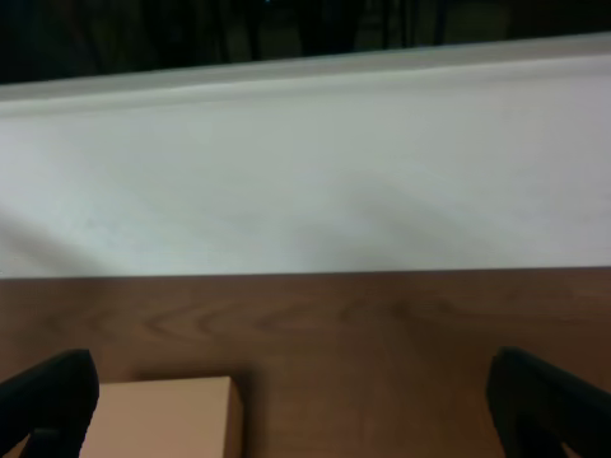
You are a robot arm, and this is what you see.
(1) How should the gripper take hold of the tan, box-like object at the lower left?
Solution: Centre the open fingers over it first, then close gently on opposite sides.
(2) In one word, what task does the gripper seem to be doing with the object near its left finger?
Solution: Reaching
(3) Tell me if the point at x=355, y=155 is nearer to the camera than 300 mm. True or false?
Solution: false
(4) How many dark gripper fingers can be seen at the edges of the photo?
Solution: Two fingers
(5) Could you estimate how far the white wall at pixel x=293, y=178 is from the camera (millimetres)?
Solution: 610 mm
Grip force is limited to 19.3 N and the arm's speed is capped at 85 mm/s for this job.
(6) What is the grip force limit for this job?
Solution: 19.3 N
